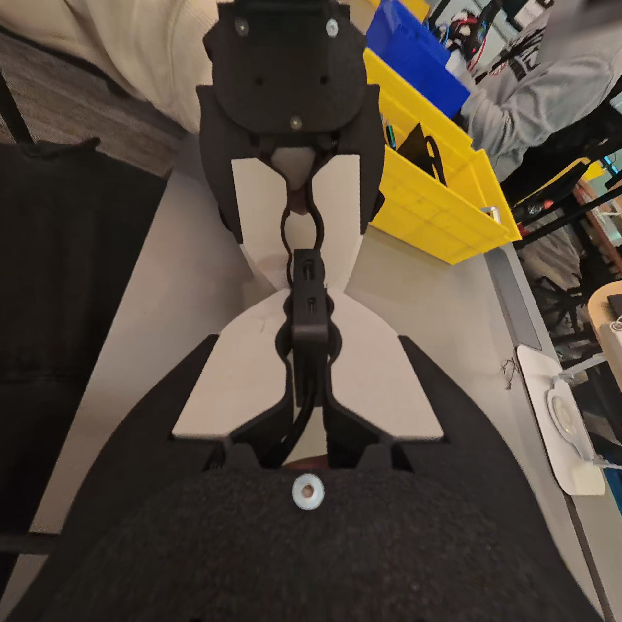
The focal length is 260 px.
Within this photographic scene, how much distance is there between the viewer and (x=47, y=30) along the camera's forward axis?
0.206 metres

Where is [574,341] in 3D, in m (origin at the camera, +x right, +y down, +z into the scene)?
(2.082, 0.240, 2.064)

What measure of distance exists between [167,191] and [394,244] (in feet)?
0.996

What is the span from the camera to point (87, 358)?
23.0cm

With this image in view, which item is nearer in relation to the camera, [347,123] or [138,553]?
[138,553]

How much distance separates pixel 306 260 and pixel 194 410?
76 mm

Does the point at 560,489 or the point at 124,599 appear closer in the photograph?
the point at 124,599

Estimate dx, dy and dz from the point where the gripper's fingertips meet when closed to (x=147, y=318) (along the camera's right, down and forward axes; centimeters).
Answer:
(-12.0, 1.6, 4.9)

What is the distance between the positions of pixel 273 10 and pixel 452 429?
177 millimetres

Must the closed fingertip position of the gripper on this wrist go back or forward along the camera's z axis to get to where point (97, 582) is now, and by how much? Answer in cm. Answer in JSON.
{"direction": "back", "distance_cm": 10.4}

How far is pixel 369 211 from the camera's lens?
0.143m

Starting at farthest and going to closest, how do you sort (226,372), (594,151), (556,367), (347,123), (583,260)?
1. (583,260)
2. (594,151)
3. (556,367)
4. (347,123)
5. (226,372)

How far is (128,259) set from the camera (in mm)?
273

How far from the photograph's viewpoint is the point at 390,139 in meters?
0.425

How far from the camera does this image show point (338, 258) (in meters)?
0.147

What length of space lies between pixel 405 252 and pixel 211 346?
38.0 centimetres

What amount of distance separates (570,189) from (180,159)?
1.608 metres

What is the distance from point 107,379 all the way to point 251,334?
5.37 inches

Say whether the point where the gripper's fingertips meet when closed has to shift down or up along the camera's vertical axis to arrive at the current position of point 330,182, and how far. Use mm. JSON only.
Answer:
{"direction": "up", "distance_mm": 58}

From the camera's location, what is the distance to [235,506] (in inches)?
1.85

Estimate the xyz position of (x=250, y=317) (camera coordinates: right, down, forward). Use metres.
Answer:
(-0.024, 0.002, 0.103)

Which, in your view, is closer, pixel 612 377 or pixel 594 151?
pixel 594 151

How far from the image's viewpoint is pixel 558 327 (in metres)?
2.460

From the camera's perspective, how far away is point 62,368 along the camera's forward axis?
0.709 ft

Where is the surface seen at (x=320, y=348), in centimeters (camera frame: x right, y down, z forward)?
(0.3, 1.4, 9.7)

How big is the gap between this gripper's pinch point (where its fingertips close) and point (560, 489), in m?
0.504

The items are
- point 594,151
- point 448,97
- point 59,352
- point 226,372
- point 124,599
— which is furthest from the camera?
point 594,151
